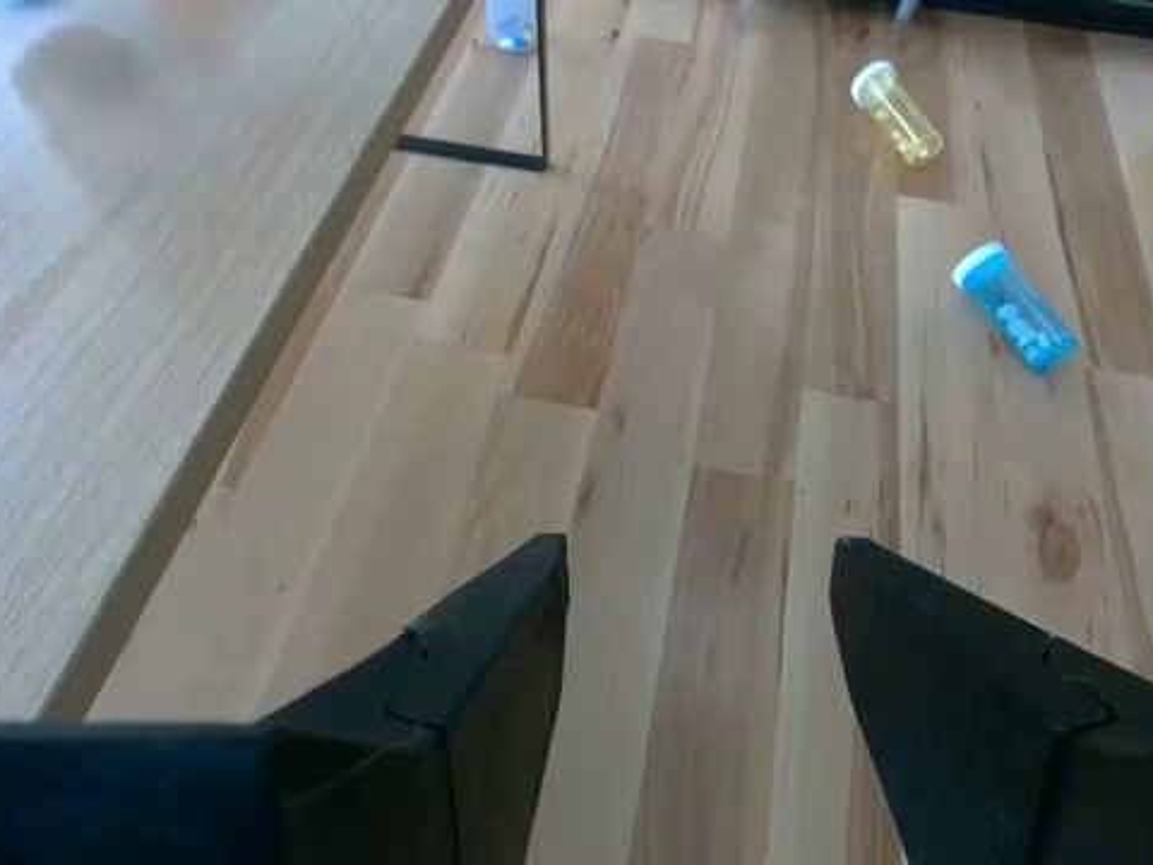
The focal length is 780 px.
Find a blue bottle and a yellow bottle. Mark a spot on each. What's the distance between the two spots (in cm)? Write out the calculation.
Blue bottle: at (993, 284), depth ~ 37.5 cm
Yellow bottle: at (882, 97), depth ~ 44.9 cm
Offset across the image ~ 12.7 cm
Depth offset = 44.9 - 37.5 = 7.4 cm
Straight-line distance = sqrt(offset across the image**2 + depth offset**2) = sqrt(12.7**2 + 7.4**2) = 14.7 cm
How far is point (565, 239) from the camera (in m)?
0.396
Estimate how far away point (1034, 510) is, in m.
0.327
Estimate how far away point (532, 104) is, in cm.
45.3
